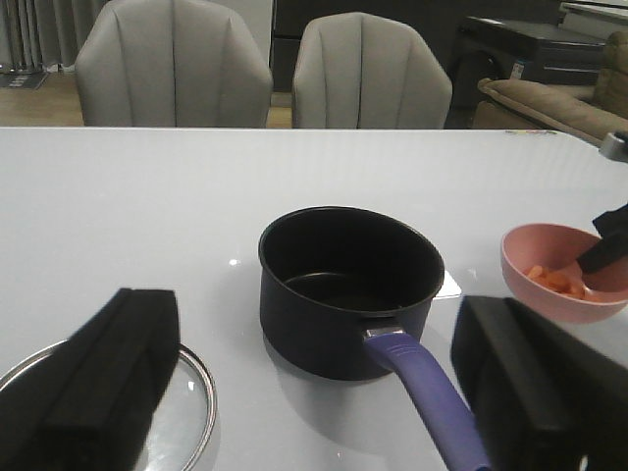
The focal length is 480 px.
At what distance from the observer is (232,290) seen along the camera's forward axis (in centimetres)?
50.7

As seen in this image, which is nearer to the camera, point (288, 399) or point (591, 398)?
point (591, 398)

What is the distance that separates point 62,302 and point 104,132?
1.491 ft

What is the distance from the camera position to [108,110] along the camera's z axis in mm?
1201

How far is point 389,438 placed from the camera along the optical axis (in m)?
0.374

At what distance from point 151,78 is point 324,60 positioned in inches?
18.50

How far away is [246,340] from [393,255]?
170 mm

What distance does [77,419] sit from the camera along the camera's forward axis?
0.220 ft

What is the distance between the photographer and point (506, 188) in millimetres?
822

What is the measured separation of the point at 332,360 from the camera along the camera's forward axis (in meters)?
0.398

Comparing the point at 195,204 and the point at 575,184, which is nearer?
the point at 195,204

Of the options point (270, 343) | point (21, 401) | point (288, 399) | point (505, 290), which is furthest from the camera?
point (505, 290)

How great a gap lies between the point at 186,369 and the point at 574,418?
38.4 cm

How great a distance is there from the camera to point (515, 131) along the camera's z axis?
3.610 feet

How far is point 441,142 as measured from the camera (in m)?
0.987

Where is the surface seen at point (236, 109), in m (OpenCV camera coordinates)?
(-0.212, -0.284, 1.312)

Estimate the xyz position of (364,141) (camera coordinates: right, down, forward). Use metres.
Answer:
(0.098, -0.141, 0.945)

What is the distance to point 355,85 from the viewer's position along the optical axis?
4.688 ft

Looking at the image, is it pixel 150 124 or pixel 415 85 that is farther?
pixel 415 85

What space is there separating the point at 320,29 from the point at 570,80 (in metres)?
1.230

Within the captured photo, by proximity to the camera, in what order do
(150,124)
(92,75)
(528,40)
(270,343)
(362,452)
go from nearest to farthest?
(362,452), (270,343), (92,75), (150,124), (528,40)

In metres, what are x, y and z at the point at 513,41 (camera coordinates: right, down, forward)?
(0.842, -0.728, 2.054)

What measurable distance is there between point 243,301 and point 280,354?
0.081 metres
